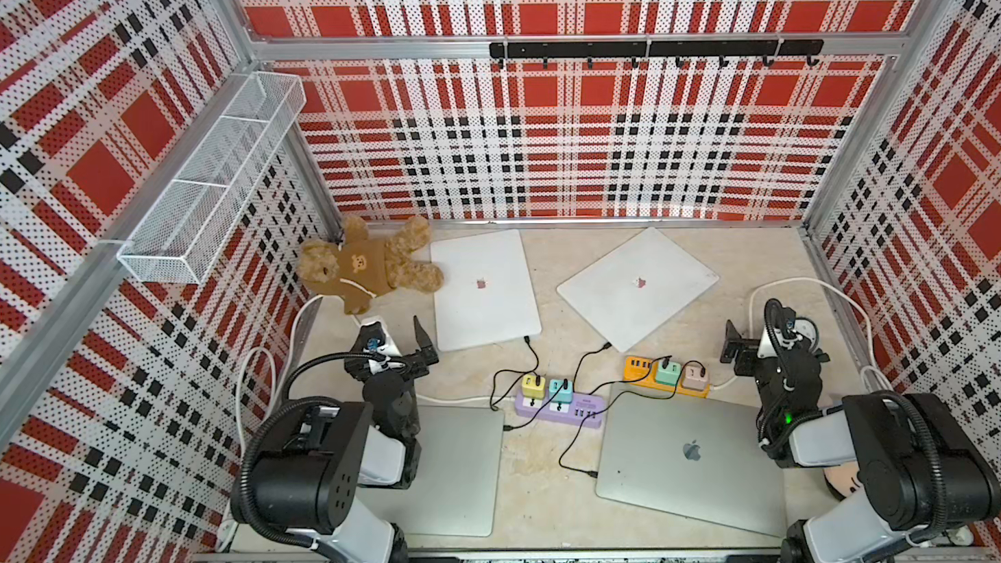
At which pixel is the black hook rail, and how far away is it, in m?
(590, 51), 0.897 m
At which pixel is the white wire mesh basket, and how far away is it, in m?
(179, 238), 0.695 m
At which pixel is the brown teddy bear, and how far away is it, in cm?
(358, 267), 104.7 cm
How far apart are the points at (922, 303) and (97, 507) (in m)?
1.294
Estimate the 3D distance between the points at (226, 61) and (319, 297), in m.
0.480
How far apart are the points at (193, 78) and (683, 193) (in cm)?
100.2
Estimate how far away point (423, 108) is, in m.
1.034
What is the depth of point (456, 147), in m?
1.122
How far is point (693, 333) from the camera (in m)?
1.048
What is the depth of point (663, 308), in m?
1.082
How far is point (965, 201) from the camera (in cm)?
81.5
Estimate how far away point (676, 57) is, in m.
0.913
